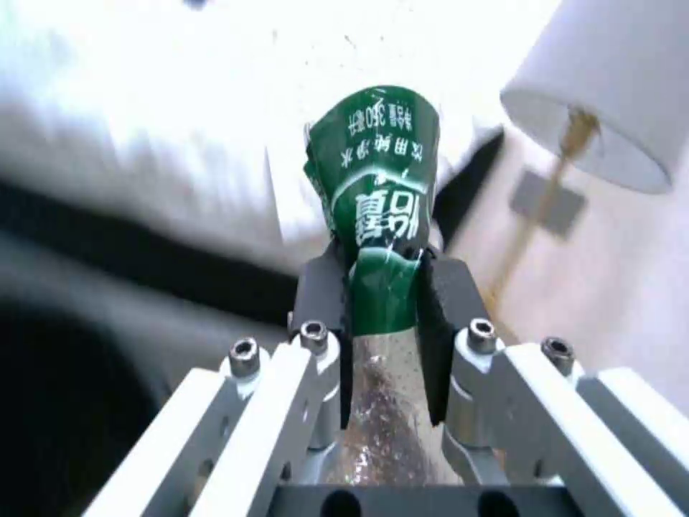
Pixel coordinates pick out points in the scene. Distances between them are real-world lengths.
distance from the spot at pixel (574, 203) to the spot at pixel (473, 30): 55.5 cm.
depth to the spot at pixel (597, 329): 74.2 cm.
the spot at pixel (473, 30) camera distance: 112.4 cm.
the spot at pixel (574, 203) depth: 83.7 cm.
